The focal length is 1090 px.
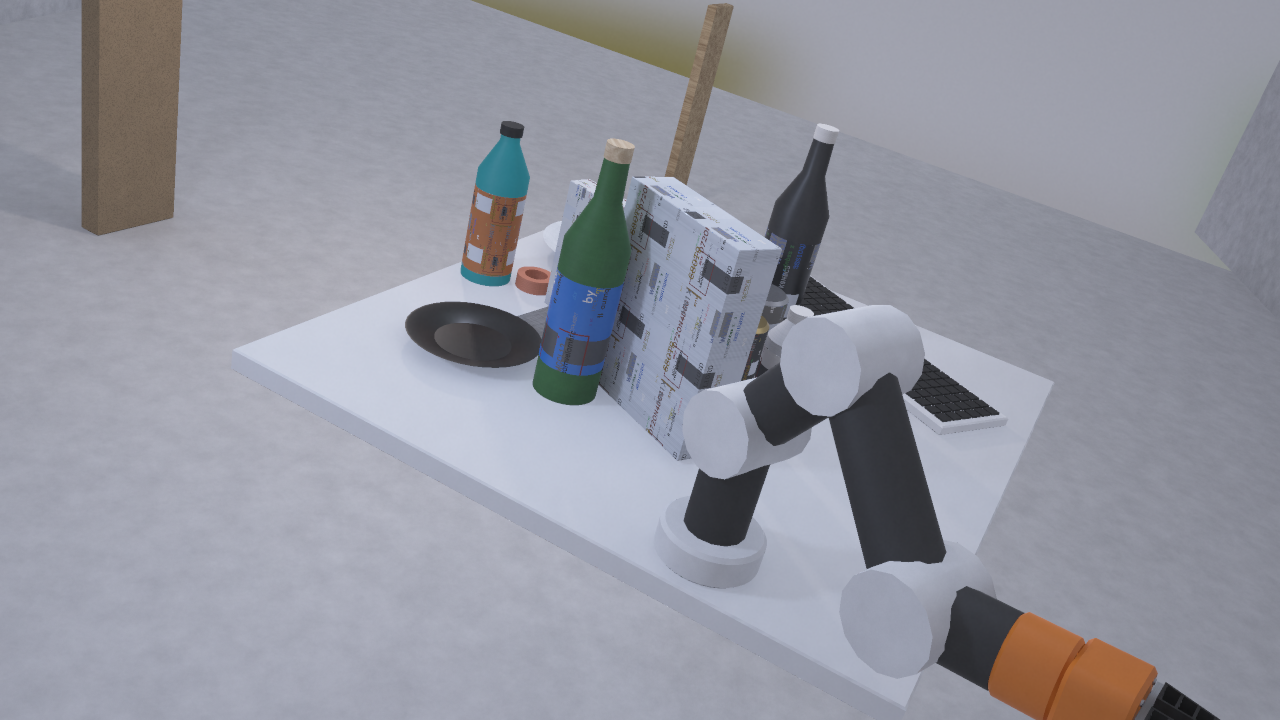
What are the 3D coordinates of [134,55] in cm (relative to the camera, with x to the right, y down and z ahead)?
(-125.0, -75.3, 269.6)

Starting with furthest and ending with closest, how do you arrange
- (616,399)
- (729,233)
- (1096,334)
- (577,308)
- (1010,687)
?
1. (1096,334)
2. (616,399)
3. (577,308)
4. (729,233)
5. (1010,687)

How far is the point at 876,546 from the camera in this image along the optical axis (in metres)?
0.82

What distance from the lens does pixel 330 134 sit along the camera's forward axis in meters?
3.93

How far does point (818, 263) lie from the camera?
3.93 metres

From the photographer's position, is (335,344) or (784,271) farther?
(784,271)

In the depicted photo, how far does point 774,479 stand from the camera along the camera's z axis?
3.967ft

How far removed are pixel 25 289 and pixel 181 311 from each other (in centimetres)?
33.9

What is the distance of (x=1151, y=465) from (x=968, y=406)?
1.93 metres

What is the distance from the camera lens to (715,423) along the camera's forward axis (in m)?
0.96

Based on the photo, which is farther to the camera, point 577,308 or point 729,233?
point 577,308

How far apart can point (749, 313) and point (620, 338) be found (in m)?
0.18

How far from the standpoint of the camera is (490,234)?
144.5 centimetres

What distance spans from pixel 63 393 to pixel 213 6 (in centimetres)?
350.9

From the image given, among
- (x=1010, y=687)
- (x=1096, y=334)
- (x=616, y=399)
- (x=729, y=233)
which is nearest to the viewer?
(x=1010, y=687)

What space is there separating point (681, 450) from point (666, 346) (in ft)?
0.37

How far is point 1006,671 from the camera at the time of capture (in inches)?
29.50

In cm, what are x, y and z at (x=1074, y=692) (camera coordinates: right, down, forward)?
(28.7, 22.0, 72.0)

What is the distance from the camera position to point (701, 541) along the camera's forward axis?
3.323 feet

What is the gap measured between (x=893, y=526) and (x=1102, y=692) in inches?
6.98

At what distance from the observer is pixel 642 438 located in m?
1.22

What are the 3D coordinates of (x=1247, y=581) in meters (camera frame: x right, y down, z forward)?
(1.467, 0.535, 2.633)
